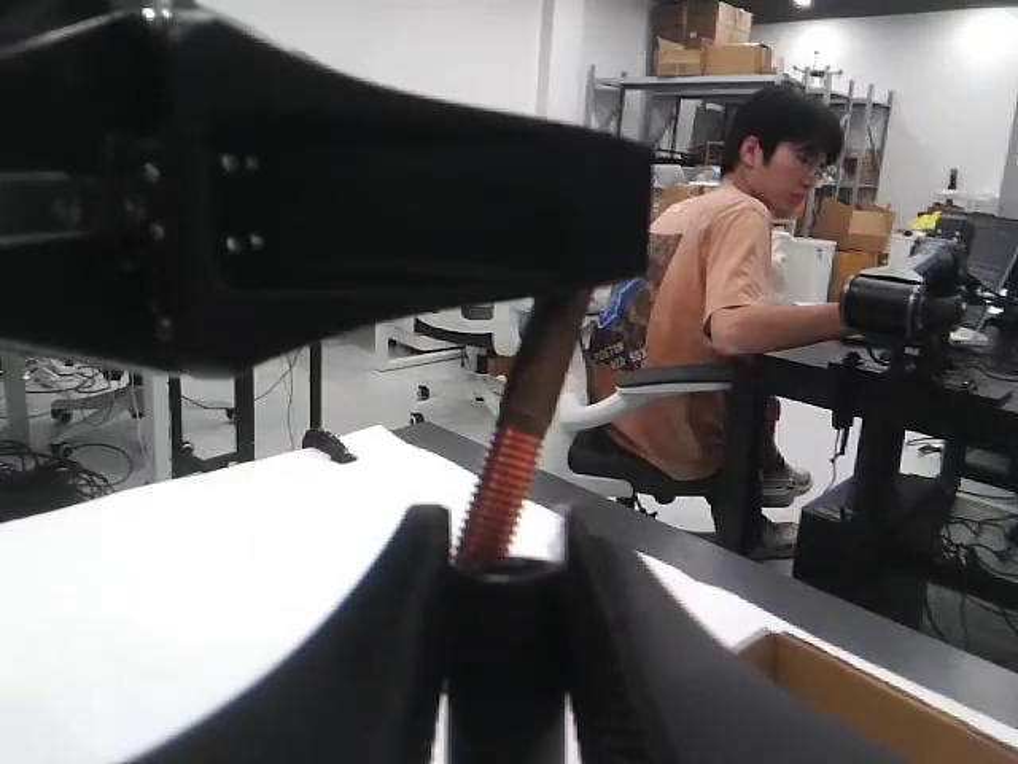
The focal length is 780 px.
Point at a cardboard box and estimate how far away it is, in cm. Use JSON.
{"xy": [722, 59], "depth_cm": 509.3}
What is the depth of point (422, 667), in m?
0.09
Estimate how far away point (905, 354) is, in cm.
120.7
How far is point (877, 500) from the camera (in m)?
1.51
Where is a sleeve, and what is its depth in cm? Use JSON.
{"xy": [737, 253], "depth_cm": 138.9}
